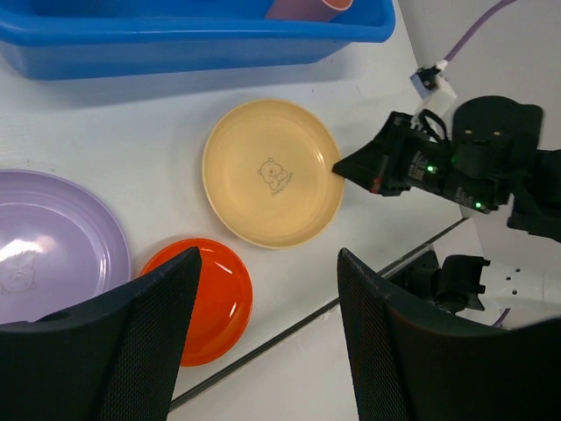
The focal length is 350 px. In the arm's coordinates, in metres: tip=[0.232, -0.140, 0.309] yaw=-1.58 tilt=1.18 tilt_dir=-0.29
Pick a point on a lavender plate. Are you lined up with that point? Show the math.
Lavender plate: pixel (65, 254)
Spot straight below the gripper: (130, 273)
Offset right in the picture ≈ -0.066 m
Offset up in the picture ≈ 0.016 m
Picture right, in the arm's axes = (cos(yaw), sin(yaw)) = (cos(-1.58), sin(-1.58)) = (-0.009, -1.000)
Picture up, in the arm's axes = (-sin(yaw), cos(yaw)) = (1.000, -0.009)
Move = offset right × picture right + offset up × picture up = -0.066 × (-0.009, -1.000) + 0.016 × (1.000, -0.009) = (0.017, 0.066) m
New position = tip + move = (0.232, -0.140) + (0.017, 0.066) = (0.249, -0.074) m
Length of the move = √(0.017² + 0.066²) = 0.068 m
Lined up (within 0.02 m)? 0.068 ≥ 0.02, so no
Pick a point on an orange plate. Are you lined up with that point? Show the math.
Orange plate: pixel (224, 294)
Spot straight below the gripper: (130, 273)
Offset right in the picture ≈ 0.116 m
Offset up in the picture ≈ -0.022 m
Picture right, in the arm's axes = (cos(yaw), sin(yaw)) = (cos(-1.58), sin(-1.58)) = (-0.009, -1.000)
Picture up, in the arm's axes = (-sin(yaw), cos(yaw)) = (1.000, -0.009)
Move = offset right × picture right + offset up × picture up = 0.116 × (-0.009, -1.000) + (-0.022) × (1.000, -0.009) = (-0.023, -0.116) m
New position = tip + move = (0.232, -0.140) + (-0.023, -0.116) = (0.209, -0.256) m
Length of the move = √((-0.023)² + (-0.116)²) = 0.118 m
Lined up (within 0.02 m)? 0.118 ≥ 0.02, so no
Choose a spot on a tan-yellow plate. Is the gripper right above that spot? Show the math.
Tan-yellow plate: pixel (273, 189)
Spot straight below the gripper: (130, 273)
Offset right in the picture ≈ 0.172 m
Offset up in the picture ≈ 0.122 m
Picture right, in the arm's axes = (cos(yaw), sin(yaw)) = (cos(-1.58), sin(-1.58)) = (-0.009, -1.000)
Picture up, in the arm's axes = (-sin(yaw), cos(yaw)) = (1.000, -0.009)
Move = offset right × picture right + offset up × picture up = 0.172 × (-0.009, -1.000) + 0.122 × (1.000, -0.009) = (0.120, -0.173) m
New position = tip + move = (0.232, -0.140) + (0.120, -0.173) = (0.352, -0.313) m
Length of the move = √(0.120² + (-0.173)²) = 0.211 m
Lined up (within 0.02 m)? 0.211 ≥ 0.02, so no
